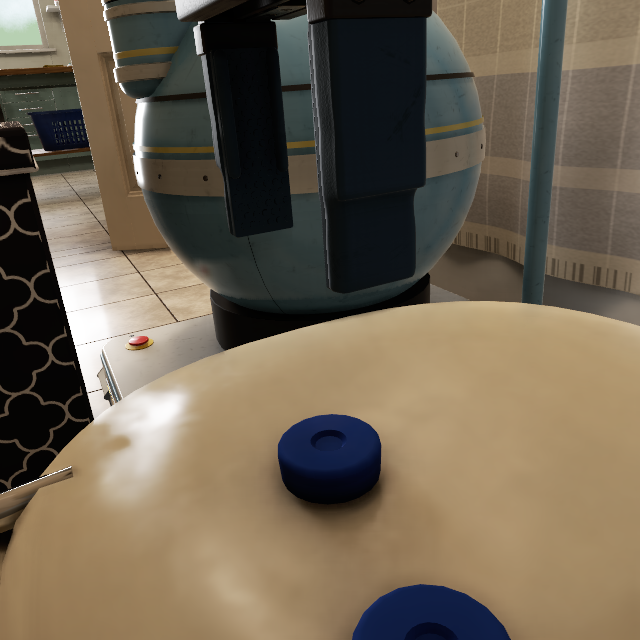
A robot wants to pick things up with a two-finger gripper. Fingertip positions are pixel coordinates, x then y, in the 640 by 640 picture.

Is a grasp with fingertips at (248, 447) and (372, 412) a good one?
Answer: No

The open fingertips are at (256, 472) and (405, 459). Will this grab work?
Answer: Yes

